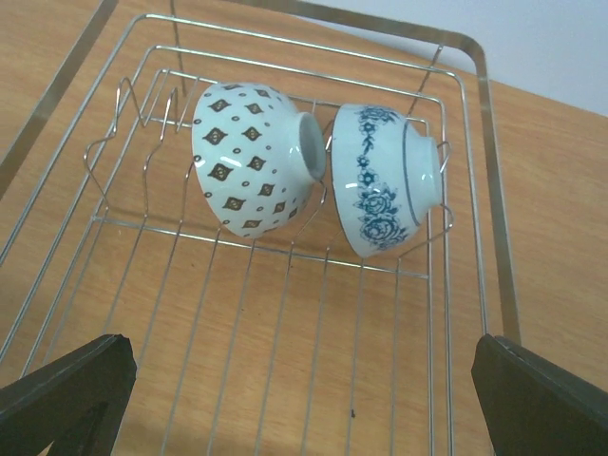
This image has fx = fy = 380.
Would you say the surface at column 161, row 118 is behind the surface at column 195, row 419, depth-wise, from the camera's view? yes
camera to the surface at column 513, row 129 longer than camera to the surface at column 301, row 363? yes
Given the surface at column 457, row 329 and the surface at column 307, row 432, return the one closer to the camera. Should be the surface at column 307, row 432.
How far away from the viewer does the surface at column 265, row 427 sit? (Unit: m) The camera is 0.269 m from the surface at column 265, row 427.
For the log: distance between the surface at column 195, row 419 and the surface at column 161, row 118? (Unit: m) Just about 0.281 m.
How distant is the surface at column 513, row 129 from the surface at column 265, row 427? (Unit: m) I'd say 0.407 m.
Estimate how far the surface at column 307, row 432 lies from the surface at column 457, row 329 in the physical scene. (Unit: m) I get 0.151 m.
